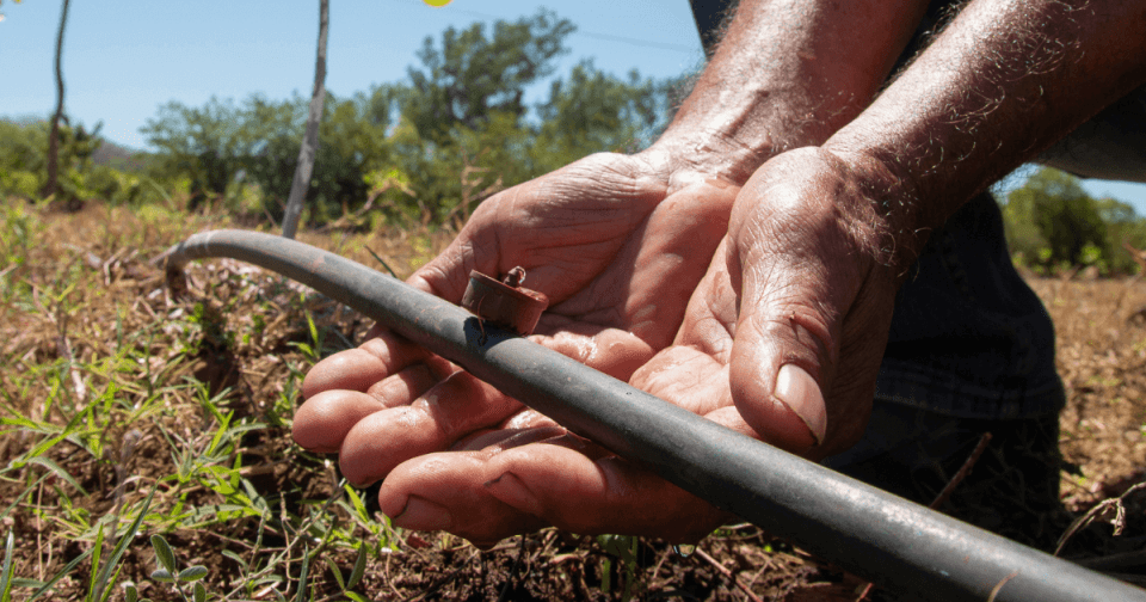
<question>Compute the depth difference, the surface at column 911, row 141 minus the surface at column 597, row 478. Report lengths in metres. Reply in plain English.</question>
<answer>Roughly 0.068 meters.</answer>
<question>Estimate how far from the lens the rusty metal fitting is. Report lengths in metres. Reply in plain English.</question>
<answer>About 0.222 meters from the camera.</answer>
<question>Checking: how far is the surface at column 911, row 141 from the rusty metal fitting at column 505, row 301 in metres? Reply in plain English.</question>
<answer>0.154 meters</answer>
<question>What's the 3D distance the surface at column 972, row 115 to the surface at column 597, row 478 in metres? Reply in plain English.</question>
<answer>Roughly 0.190 meters in a straight line.</answer>
